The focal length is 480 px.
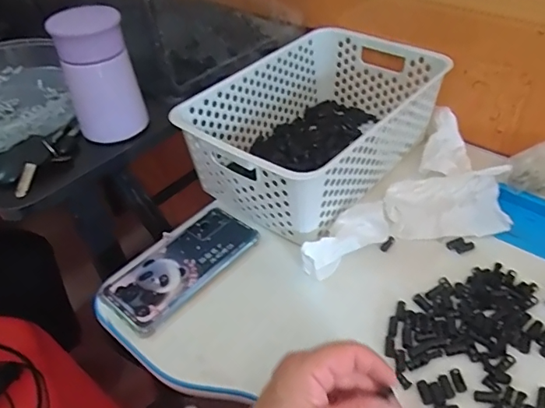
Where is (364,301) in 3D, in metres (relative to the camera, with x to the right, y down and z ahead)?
(0.090, 0.096, 0.466)

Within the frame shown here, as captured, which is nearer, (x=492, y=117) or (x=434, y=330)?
(x=434, y=330)

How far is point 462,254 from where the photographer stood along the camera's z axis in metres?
0.51

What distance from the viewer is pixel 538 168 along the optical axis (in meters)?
0.56

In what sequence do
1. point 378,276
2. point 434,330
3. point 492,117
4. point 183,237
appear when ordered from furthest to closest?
point 492,117
point 183,237
point 378,276
point 434,330

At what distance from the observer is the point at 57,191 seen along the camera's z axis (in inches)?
19.04

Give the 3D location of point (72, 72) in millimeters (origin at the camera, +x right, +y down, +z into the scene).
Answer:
(-206, -136, 491)

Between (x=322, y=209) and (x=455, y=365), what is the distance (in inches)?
7.61

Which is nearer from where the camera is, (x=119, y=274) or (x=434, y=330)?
(x=434, y=330)

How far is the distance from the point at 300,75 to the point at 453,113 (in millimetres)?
225

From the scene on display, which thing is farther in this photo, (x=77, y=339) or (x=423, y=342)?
(x=77, y=339)

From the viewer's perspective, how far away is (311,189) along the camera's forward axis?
0.47 m

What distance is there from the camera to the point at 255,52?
2.197 feet

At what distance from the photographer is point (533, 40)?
546mm

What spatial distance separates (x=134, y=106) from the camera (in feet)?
1.77

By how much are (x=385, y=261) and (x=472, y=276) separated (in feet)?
0.28

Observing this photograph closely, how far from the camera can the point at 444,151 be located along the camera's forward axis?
0.60 meters

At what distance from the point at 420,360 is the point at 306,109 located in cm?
43.6

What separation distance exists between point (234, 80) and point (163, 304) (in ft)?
0.98

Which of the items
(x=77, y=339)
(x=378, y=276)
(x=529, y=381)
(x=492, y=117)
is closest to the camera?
(x=529, y=381)

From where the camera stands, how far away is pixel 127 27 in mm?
616

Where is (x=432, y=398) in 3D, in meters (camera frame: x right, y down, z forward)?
(0.130, 0.158, 0.387)

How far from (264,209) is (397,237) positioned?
0.494 feet
